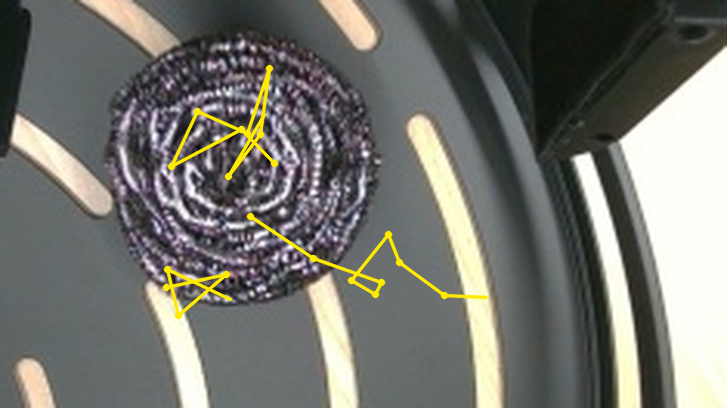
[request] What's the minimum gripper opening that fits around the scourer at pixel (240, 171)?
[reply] 5.4 centimeters
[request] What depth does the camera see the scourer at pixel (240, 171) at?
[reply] 13.5 centimeters
